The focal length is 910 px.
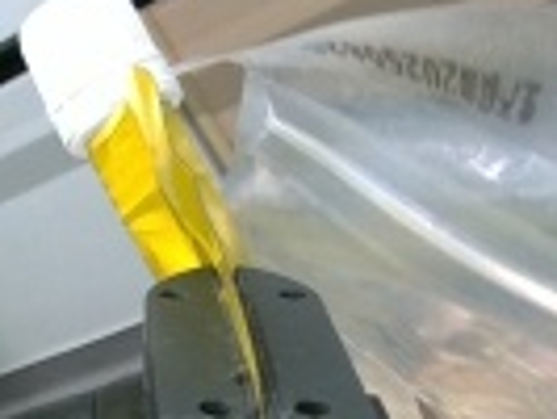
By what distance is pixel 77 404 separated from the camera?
169.9 centimetres

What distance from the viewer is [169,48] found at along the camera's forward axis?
140.4cm

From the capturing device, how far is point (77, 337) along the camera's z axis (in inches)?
65.29

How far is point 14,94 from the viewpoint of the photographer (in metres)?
1.40

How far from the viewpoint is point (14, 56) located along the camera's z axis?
1048 mm

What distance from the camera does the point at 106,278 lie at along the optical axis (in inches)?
62.51
